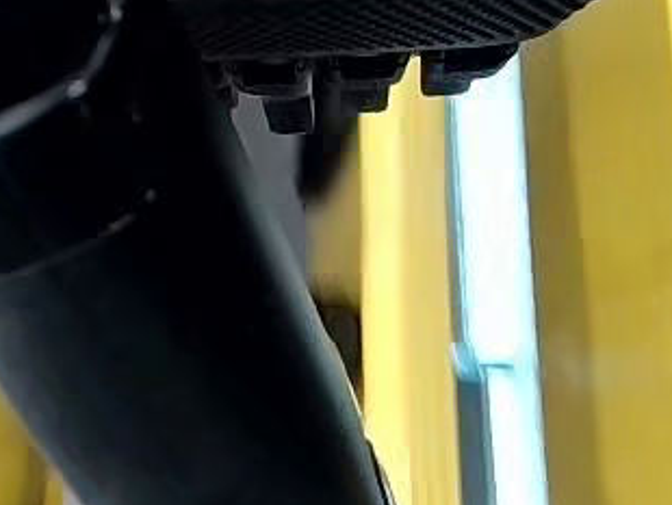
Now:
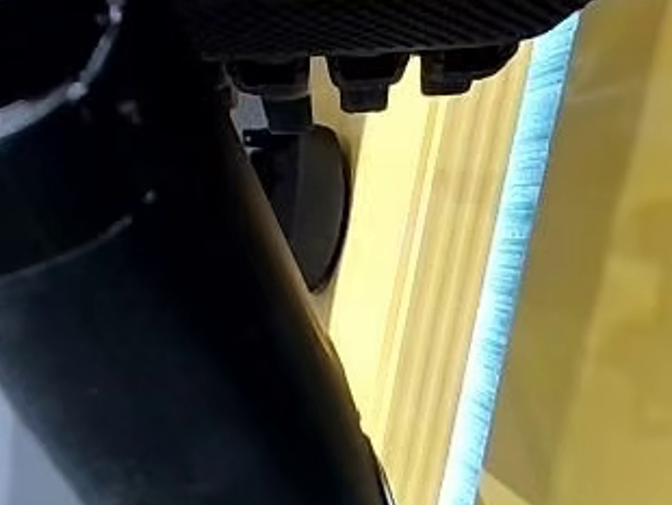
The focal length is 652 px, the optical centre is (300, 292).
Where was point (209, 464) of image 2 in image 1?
on the gripper
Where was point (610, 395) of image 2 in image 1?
out of view
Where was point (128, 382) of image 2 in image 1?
on the gripper
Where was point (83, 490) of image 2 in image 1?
on the gripper
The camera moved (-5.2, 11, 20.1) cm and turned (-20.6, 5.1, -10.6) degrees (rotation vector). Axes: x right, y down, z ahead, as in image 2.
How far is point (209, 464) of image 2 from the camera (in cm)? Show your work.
In image 1: it moves with the camera, so can't triangulate
Depth ≈ 7.2 cm
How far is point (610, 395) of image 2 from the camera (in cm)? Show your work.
In image 1: out of view, so can't triangulate
Depth ≈ 72.0 cm
